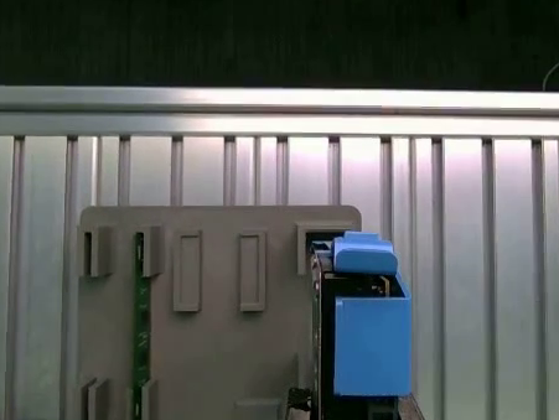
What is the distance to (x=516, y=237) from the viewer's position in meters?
0.365

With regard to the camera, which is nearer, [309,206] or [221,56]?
[309,206]

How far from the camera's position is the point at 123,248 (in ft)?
1.194

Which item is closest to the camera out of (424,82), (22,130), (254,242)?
(254,242)

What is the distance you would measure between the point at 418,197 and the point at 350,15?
931 mm

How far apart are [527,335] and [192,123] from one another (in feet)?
0.994

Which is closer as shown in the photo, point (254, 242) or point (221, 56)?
point (254, 242)

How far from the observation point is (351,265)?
12.8cm

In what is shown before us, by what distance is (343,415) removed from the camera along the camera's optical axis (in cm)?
12.8

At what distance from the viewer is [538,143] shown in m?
0.369

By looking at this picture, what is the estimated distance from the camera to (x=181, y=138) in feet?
1.250

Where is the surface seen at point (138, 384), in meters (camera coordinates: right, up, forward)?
(-0.096, -0.120, 0.347)

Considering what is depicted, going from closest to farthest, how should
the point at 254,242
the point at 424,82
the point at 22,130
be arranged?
1. the point at 254,242
2. the point at 22,130
3. the point at 424,82

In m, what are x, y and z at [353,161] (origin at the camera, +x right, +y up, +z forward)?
(0.057, 0.037, 0.372)

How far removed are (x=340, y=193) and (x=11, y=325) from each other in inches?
10.32

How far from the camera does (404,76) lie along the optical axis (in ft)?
3.815

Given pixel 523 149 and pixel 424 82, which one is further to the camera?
pixel 424 82

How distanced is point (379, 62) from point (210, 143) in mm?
897

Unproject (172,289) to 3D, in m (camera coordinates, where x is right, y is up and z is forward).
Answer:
(-0.076, -0.057, 0.363)

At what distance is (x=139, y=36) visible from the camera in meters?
1.193

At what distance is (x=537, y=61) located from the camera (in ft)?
3.777

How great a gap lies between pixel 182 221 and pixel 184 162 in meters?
0.045

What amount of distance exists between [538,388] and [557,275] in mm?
88
